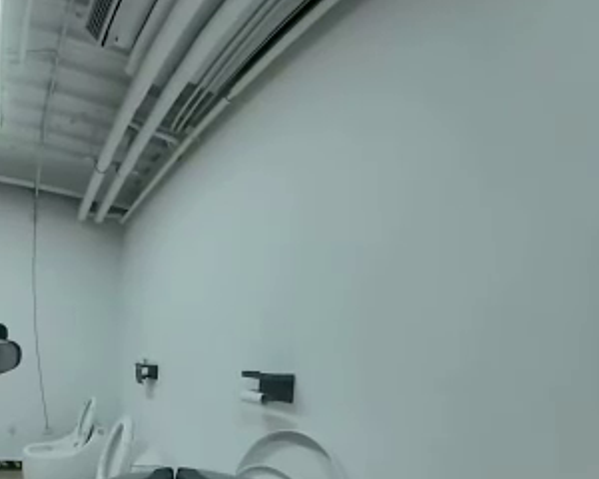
Of the surface at (214, 104) and the surface at (110, 366), the camera is farther from the surface at (110, 366).
Relative to the camera, the surface at (218, 282) sits at a depth of 5 ft.
Measured from the camera, the surface at (106, 196) is 8 ft away.
distance from the surface at (84, 362) to the surface at (214, 104) is roughly 8 ft
